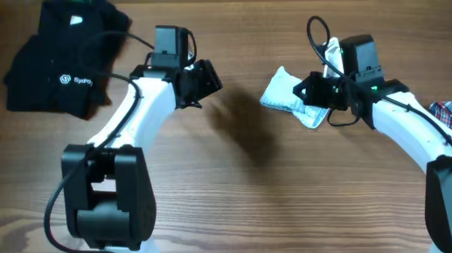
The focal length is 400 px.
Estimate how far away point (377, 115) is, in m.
0.628
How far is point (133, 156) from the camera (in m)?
0.468
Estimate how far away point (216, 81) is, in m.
0.818
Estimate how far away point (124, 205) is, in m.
0.478
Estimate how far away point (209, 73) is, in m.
0.808
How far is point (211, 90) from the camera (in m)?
0.813
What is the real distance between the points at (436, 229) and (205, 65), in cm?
53.8
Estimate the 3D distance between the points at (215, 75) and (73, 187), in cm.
42.3
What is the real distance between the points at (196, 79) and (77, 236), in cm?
38.9
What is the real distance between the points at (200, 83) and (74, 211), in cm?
39.4
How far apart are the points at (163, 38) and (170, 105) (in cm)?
13.8
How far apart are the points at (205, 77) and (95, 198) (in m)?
0.388
